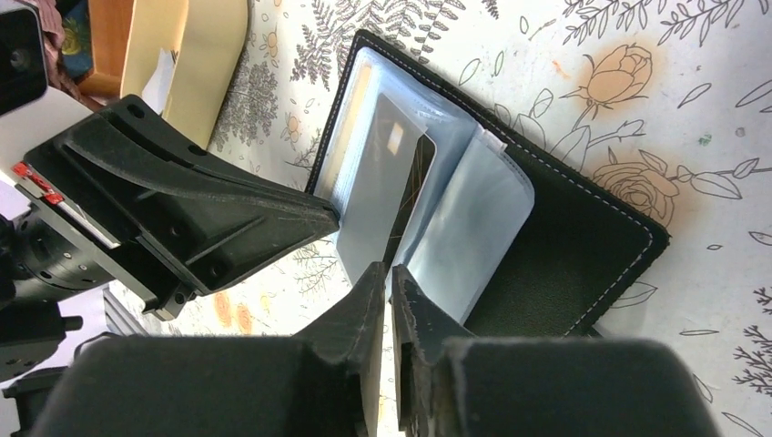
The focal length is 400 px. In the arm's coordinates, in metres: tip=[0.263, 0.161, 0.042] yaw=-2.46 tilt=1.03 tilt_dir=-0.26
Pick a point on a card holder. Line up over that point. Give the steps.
Card holder: at (588, 243)
Where the gripper would land: (437, 259)
Offset right in the picture ≈ 0.060 m
Offset up in the picture ≈ 0.014 m
Picture right, in the arm's axes = (cos(yaw), sin(yaw)) = (cos(-2.46), sin(-2.46)) = (-0.777, -0.630)
Picture up, in the arm's axes = (-sin(yaw), cos(yaw)) = (0.630, -0.777)
Move = offset right × picture right + offset up × picture up = 0.060 × (-0.777, -0.630) + 0.014 × (0.630, -0.777) = (-0.038, -0.049) m
Target = tip + move = (0.263, 0.161) + (-0.038, -0.049) = (0.225, 0.112) m
Length of the move = √((-0.038)² + (-0.049)²) = 0.062 m
Lined up already (within 0.02 m)? 0.062 ≥ 0.02, so no
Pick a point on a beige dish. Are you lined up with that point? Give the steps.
Beige dish: at (197, 27)
Where the gripper would land: (437, 259)
Offset right in the picture ≈ -0.160 m
Offset up in the picture ≈ 0.130 m
Picture right, in the arm's axes = (cos(yaw), sin(yaw)) = (cos(-2.46), sin(-2.46)) = (-0.777, -0.630)
Picture up, in the arm's axes = (-sin(yaw), cos(yaw)) = (0.630, -0.777)
Move = offset right × picture right + offset up × picture up = -0.160 × (-0.777, -0.630) + 0.130 × (0.630, -0.777) = (0.206, 0.000) m
Target = tip + move = (0.263, 0.161) + (0.206, 0.000) = (0.469, 0.161) m
Length of the move = √(0.206² + 0.000²) = 0.206 m
Lined up (within 0.02 m)? 0.206 ≥ 0.02, so no
